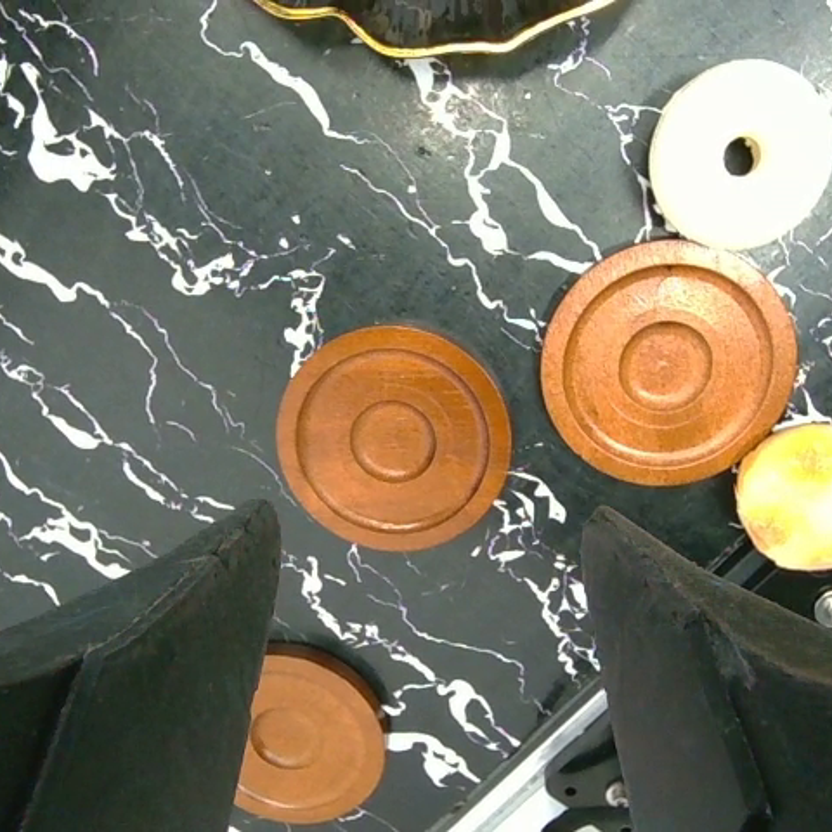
Please state which is smaller in reality, the brown saucer @ column 669, row 359 or the white donut @ column 751, row 103.

the white donut

To bring the white donut @ column 751, row 103 over to the brown saucer @ column 669, row 359, does the robot need to move it down or up in the image?

down

which way must the brown saucer @ column 669, row 359 travel sideways to end up centred in the photo?

left

Is it left or right that the white donut @ column 751, row 103 needs to move in order to be horizontally centred in the image?

left

